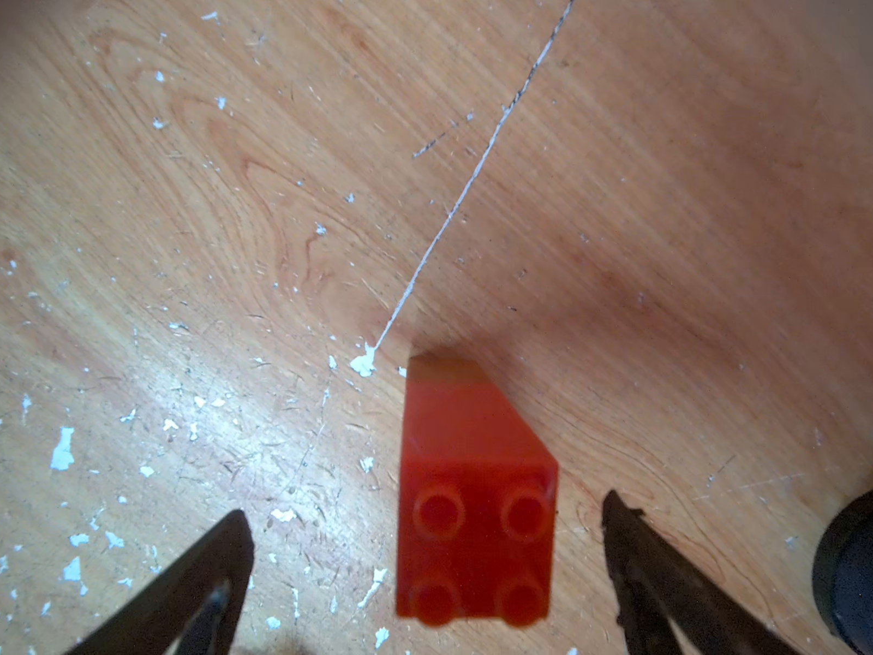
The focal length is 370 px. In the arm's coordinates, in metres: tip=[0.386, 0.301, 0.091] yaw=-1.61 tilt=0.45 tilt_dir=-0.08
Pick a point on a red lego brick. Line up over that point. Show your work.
Red lego brick: at (478, 511)
Spot straight below the gripper: (430, 528)
Offset right in the picture ≈ 0.009 m
Offset up in the picture ≈ 0.015 m
Picture right, in the arm's axes = (cos(yaw), sin(yaw)) = (cos(-1.61), sin(-1.61)) = (-0.039, -0.999)
Picture up, in the arm's axes = (-sin(yaw), cos(yaw)) = (0.999, -0.039)
Move = offset right × picture right + offset up × picture up = 0.009 × (-0.039, -0.999) + 0.015 × (0.999, -0.039) = (0.015, -0.010) m
Target = tip + move = (0.386, 0.301) + (0.015, -0.010) = (0.401, 0.291) m
Length of the move = √(0.015² + (-0.010)²) = 0.018 m
Lined up to begin with (within 0.02 m)? 0.018 < 0.02, so yes
